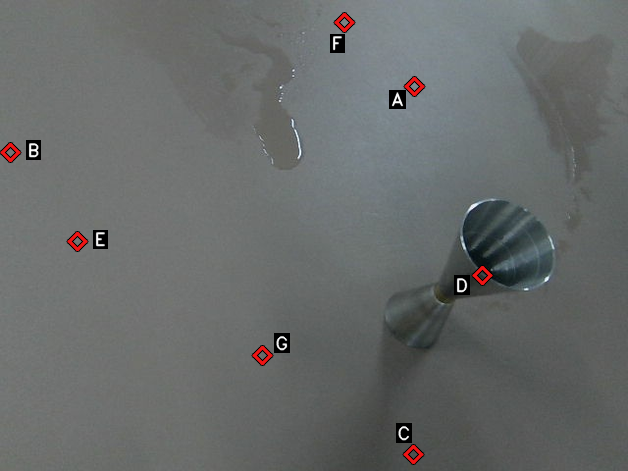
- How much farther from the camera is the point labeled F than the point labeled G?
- Approx. 166 mm.
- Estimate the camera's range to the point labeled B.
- Approx. 309 mm.
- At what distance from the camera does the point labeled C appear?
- Approx. 271 mm.
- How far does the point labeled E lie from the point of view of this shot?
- Approx. 290 mm.
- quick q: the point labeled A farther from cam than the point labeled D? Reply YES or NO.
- YES.
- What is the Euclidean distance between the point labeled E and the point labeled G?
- Approx. 138 mm.
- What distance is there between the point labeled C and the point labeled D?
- Approx. 133 mm.
